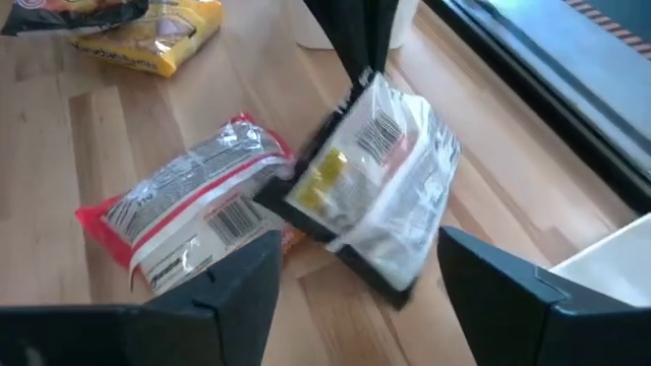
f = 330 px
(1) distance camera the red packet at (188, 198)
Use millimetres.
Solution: 220 millimetres
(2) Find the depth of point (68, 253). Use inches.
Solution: 9.4 inches
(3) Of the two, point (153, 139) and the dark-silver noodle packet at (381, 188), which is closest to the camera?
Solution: The dark-silver noodle packet at (381, 188)
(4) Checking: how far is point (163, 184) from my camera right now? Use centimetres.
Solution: 22.8 centimetres
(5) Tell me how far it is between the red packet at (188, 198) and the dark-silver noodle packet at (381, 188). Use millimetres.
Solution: 129 millimetres
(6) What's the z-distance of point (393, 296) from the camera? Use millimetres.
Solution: 230 millimetres
